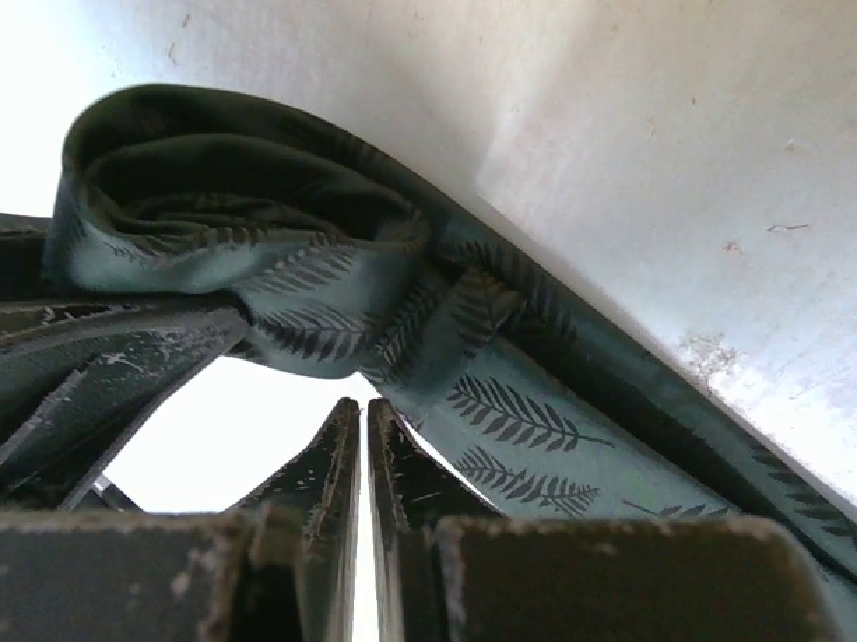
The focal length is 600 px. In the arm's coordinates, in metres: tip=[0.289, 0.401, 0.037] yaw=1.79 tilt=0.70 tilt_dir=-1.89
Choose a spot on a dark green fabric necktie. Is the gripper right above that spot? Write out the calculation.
Dark green fabric necktie: at (225, 196)
Where the gripper would land: (389, 385)
Offset right in the image ≈ -0.026 m
Offset up in the image ≈ 0.053 m
Image right, in the arm's axes = (cos(yaw), sin(yaw)) = (cos(1.79), sin(1.79)) = (-0.217, 0.976)
Image up, in the arm's axes = (-sin(yaw), cos(yaw)) = (-0.976, -0.217)
Move = offset right × image right + offset up × image up = -0.026 × (-0.217, 0.976) + 0.053 × (-0.976, -0.217) = (-0.046, -0.037) m
Goal = tip + move = (0.289, 0.401) + (-0.046, -0.037) = (0.243, 0.364) m
Distance to move = √((-0.046)² + (-0.037)²) = 0.059 m
Lined up (within 0.02 m)? 0.059 ≥ 0.02, so no
